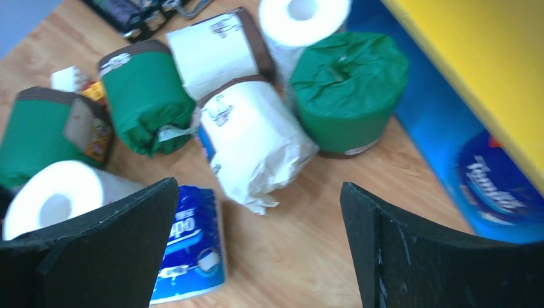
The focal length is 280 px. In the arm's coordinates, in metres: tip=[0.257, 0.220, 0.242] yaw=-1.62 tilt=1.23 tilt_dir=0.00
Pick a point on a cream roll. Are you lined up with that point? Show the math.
Cream roll: at (250, 144)
Going straight down, the gripper lands at: (288, 225)
Offset right in the image ≈ -0.031 m
Offset up in the image ≈ 0.072 m
Image right, in the arm's axes = (cos(yaw), sin(yaw)) = (cos(-1.62), sin(-1.62)) = (-0.049, -0.999)
Image up, in the arm's axes = (-sin(yaw), cos(yaw)) = (0.999, -0.049)
Move = offset right × image right + offset up × image up = -0.031 × (-0.049, -0.999) + 0.072 × (0.999, -0.049) = (0.073, 0.027) m
New position = tip + move = (0.257, 0.220) + (0.073, 0.027) = (0.330, 0.247) m
Distance to move = √(0.073² + 0.027²) = 0.078 m
Lined up (within 0.02 m)? 0.078 ≥ 0.02, so no
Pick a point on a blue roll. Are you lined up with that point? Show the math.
Blue roll: at (497, 186)
Going straight down, the gripper lands at: (288, 225)
Offset right in the image ≈ 0.204 m
Offset up in the image ≈ 0.024 m
Image right, in the arm's axes = (cos(yaw), sin(yaw)) = (cos(-1.62), sin(-1.62)) = (-0.049, -0.999)
Image up, in the arm's axes = (-sin(yaw), cos(yaw)) = (0.999, -0.049)
Move = offset right × image right + offset up × image up = 0.204 × (-0.049, -0.999) + 0.024 × (0.999, -0.049) = (0.014, -0.205) m
New position = tip + move = (0.257, 0.220) + (0.014, -0.205) = (0.271, 0.015) m
Distance to move = √(0.014² + (-0.205)²) = 0.205 m
Lined up (within 0.02 m)? 0.205 ≥ 0.02, so no
